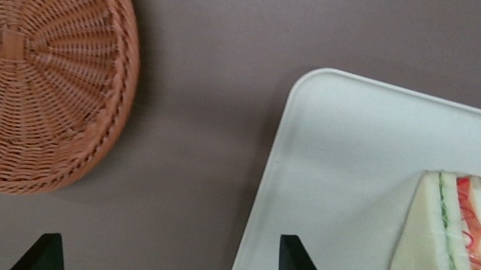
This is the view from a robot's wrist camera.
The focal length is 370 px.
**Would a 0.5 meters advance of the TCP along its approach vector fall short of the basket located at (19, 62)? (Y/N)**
N

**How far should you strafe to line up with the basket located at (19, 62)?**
17.5 centimeters left

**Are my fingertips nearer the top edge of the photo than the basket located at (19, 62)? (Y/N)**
N

